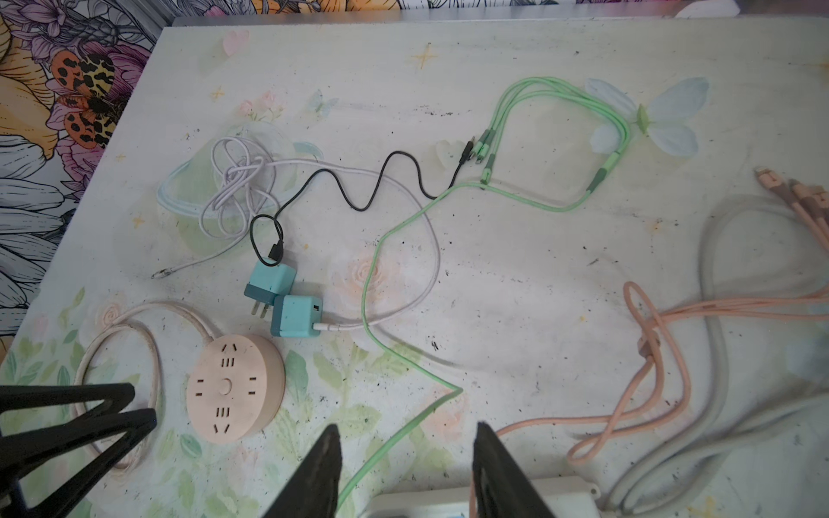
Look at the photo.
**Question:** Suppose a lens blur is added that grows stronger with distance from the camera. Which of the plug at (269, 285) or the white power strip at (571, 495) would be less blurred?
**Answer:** the white power strip

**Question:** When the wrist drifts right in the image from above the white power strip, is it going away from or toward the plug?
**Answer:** away from

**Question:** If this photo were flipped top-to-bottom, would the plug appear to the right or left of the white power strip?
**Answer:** left

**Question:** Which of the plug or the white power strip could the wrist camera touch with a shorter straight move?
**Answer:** the white power strip

